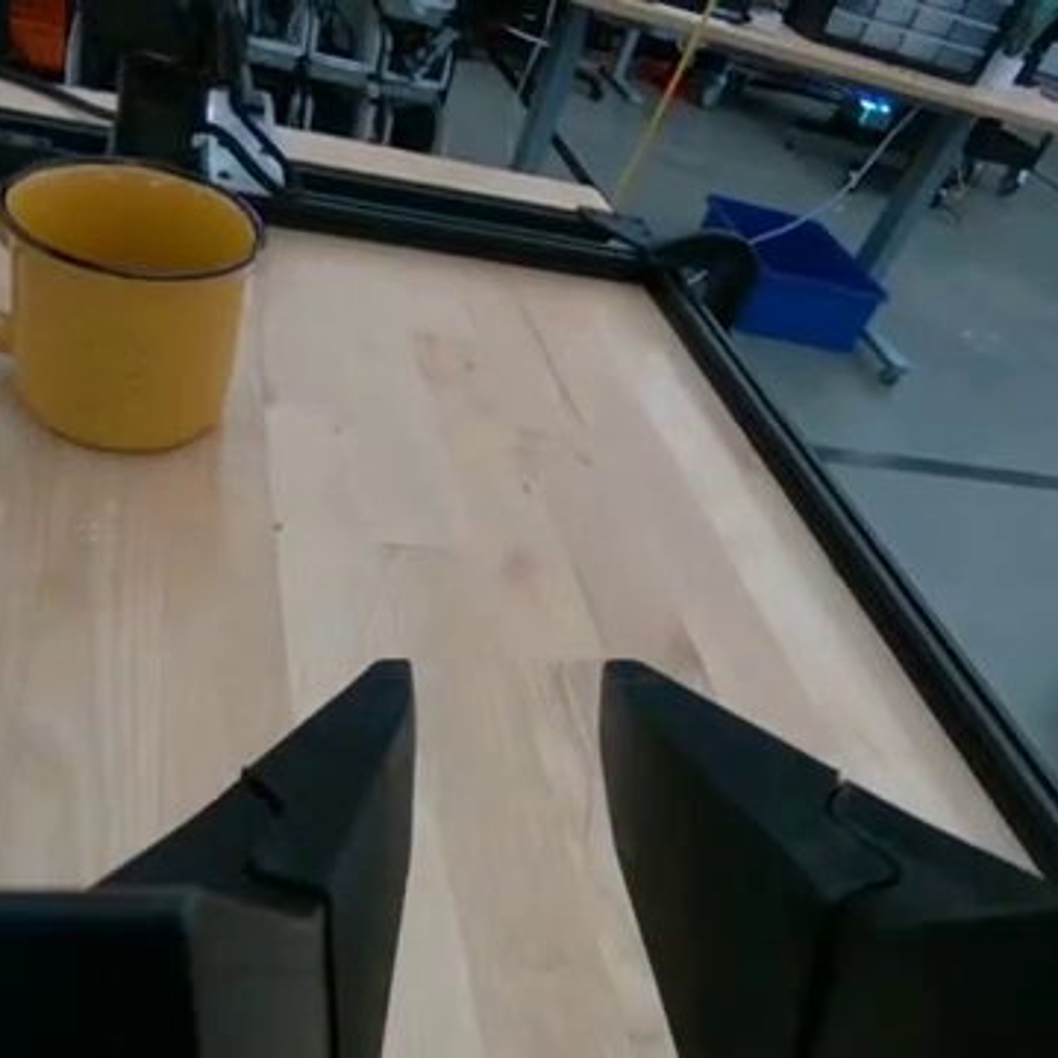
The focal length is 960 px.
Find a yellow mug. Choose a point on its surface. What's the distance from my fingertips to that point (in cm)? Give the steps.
Where the fingertips would meet: at (502, 697), depth ~ 10.9 cm
Yellow mug: at (133, 239), depth ~ 45.3 cm
Forward = object depth - fingertip depth = 45.3 - 10.9 = 34.4 cm
Right of the fingertips ~ -14.2 cm
Down from the fingertips ~ -16.0 cm
Straight-line distance = sqrt(forward**2 + right**2 + down**2) = sqrt(34.4**2 + (-14.2)**2 + (-16.0)**2) = 40.5 cm
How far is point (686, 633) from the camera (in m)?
0.44
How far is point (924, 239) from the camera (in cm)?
388.4
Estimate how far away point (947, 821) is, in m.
0.39
